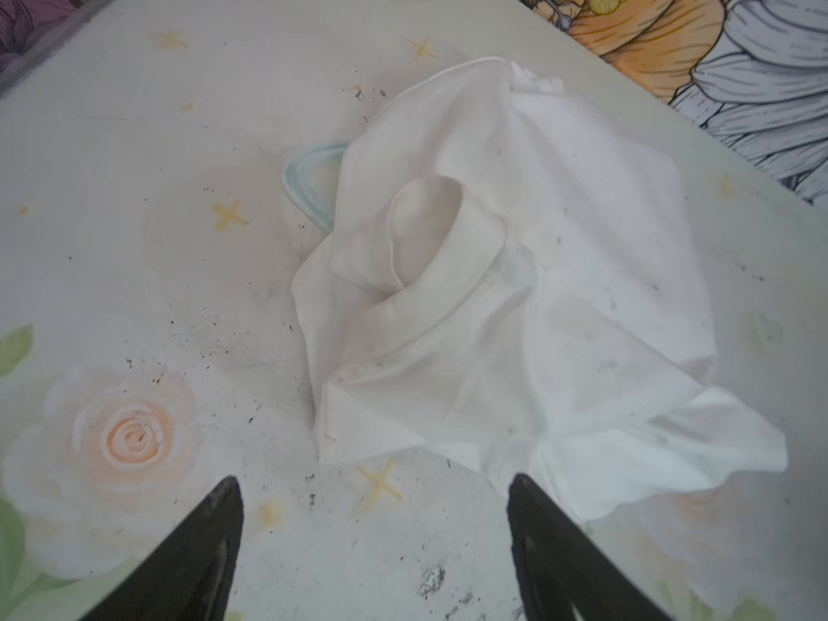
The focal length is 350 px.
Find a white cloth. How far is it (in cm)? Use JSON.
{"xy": [502, 296], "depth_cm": 16.8}
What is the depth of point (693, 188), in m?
0.343
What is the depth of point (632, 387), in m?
0.172
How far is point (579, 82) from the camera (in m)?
0.345
